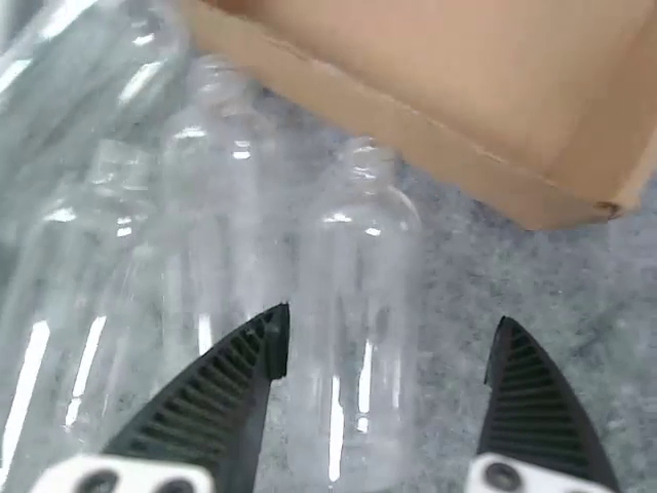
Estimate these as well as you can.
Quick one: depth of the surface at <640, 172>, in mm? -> 131 mm
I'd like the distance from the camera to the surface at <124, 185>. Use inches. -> 7 in
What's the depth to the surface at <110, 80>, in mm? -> 186 mm
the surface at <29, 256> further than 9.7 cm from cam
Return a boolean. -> True
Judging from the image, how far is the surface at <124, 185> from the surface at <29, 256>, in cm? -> 5 cm
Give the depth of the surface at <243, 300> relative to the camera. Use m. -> 0.18 m
